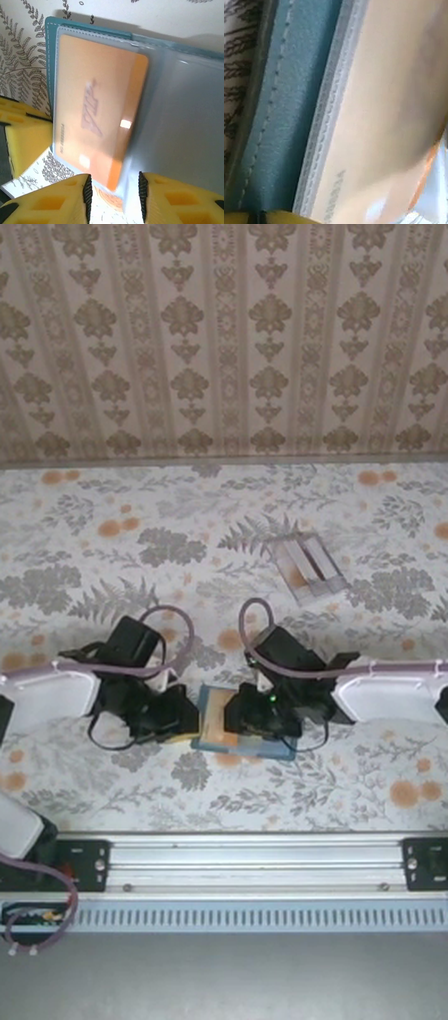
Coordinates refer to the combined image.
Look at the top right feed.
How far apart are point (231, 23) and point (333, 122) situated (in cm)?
2.9

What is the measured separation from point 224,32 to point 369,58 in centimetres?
2.9

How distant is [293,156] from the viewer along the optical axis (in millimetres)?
87

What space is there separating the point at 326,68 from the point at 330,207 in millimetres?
36

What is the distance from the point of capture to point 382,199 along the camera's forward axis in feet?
0.398

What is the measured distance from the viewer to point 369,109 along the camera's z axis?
9.4cm

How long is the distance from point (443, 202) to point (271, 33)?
10.2 centimetres

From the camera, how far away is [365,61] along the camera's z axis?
0.086m

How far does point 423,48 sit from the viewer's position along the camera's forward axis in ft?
0.328

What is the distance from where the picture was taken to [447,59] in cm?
11.2

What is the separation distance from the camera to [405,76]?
99mm

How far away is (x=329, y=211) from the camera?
0.338ft

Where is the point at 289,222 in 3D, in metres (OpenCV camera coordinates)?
(-0.009, 0.020, 0.084)

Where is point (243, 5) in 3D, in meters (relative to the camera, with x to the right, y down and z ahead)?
(-0.015, -0.017, 0.070)

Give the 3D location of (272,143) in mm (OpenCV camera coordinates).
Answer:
(-12, 6, 83)

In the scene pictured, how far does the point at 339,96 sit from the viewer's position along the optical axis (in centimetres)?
8.5

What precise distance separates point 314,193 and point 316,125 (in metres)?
0.017

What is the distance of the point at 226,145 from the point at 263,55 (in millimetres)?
21
